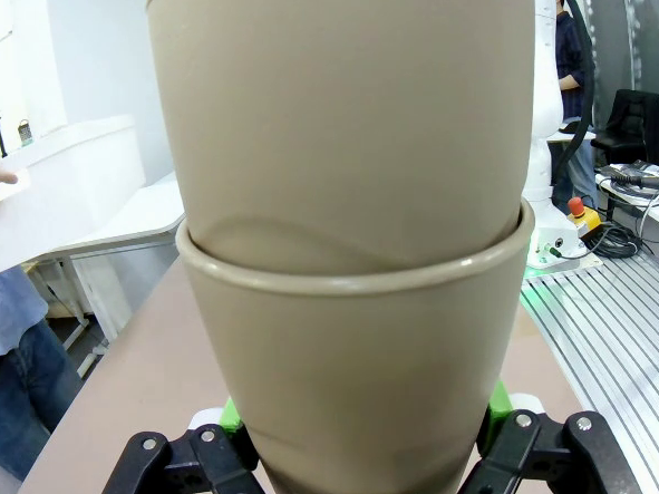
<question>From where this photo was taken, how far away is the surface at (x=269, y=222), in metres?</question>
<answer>0.065 m.</answer>
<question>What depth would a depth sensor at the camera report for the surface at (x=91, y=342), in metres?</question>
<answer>2.176 m.</answer>
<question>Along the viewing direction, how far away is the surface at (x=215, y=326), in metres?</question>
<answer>0.079 m.</answer>
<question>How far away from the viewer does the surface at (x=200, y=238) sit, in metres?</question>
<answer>0.075 m.</answer>
